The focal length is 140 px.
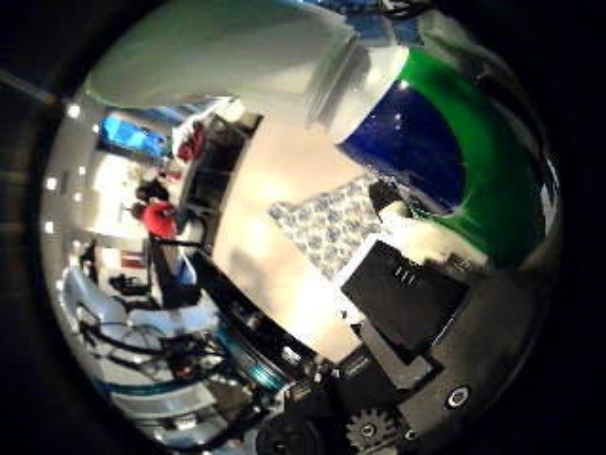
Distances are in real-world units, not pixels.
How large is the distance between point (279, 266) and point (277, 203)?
176 millimetres

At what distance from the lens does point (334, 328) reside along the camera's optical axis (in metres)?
0.294

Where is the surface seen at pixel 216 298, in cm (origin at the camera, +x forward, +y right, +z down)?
(48.6, -33.9, 29.6)

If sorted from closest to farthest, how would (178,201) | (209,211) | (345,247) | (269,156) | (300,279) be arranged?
1. (345,247)
2. (300,279)
3. (269,156)
4. (178,201)
5. (209,211)

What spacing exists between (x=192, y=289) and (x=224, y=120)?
145.6cm

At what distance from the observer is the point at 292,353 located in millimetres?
323

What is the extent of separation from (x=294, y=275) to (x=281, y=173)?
0.311 metres

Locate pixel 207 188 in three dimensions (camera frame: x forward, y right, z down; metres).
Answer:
(1.987, -1.483, -0.572)

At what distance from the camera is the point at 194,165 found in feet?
3.465

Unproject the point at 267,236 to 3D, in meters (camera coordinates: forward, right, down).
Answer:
(0.432, -0.102, 0.034)

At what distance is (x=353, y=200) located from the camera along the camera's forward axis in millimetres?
305

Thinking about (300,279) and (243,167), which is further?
(243,167)

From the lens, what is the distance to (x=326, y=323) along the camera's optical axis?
305 mm

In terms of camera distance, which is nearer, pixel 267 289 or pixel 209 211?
pixel 267 289

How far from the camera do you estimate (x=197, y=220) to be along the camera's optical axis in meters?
1.746

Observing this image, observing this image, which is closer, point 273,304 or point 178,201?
point 273,304

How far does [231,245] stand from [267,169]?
0.311m

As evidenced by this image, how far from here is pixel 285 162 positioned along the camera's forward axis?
0.442 meters

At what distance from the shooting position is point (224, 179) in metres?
1.790

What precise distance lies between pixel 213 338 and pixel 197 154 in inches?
54.92

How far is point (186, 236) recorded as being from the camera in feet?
5.334

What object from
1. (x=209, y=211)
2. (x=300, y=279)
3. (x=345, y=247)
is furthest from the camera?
(x=209, y=211)

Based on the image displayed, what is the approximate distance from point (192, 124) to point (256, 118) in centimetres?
81.8
